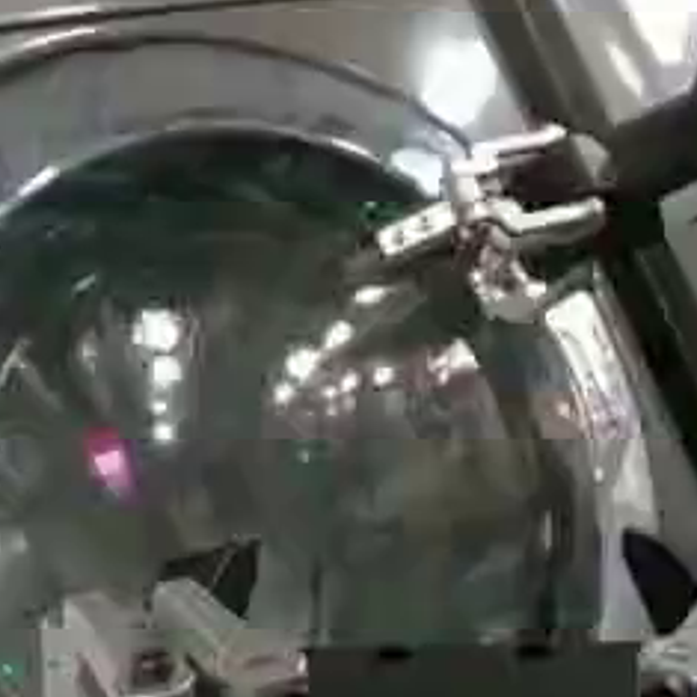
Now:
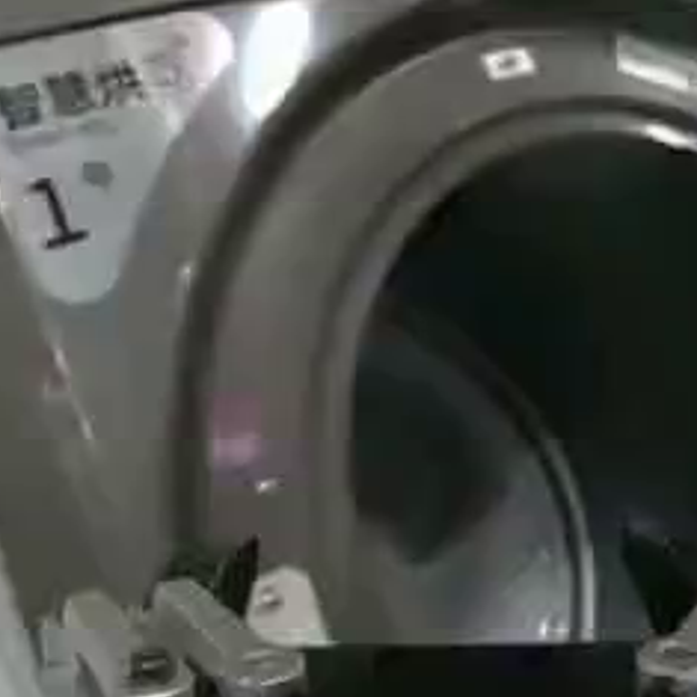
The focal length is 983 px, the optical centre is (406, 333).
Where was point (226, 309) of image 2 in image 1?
out of view
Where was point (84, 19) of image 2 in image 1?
out of view
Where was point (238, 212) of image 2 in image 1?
out of view
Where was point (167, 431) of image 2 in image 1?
out of view
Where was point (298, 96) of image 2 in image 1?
out of view
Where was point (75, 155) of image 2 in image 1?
out of view
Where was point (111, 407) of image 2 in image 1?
out of view
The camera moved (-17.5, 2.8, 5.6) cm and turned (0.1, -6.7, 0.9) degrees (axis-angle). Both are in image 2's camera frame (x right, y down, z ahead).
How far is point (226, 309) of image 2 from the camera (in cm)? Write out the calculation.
In image 1: out of view, so can't triangulate
Depth by eye ≈ 43.7 cm
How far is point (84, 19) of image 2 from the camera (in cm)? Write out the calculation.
In image 1: out of view, so can't triangulate
Depth by eye ≈ 45.7 cm
